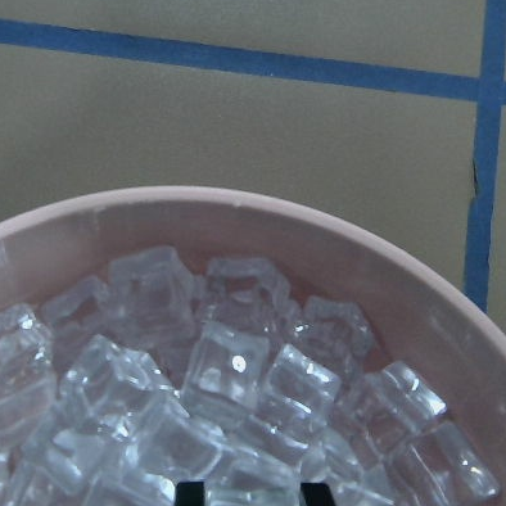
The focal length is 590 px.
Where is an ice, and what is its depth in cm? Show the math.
Location: (227, 362)
Edge pixels: (212, 418), (238, 331)
Span in the image = √((238 - 212)² + (418 - 331)²) = 91 px
Actual span ≈ 2.6 cm
Distance = focal length × actual span / span in the image = 590 × 2.6 / 91 = 16.9 cm
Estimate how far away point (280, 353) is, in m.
0.181
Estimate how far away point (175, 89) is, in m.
0.239
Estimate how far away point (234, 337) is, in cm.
17.7
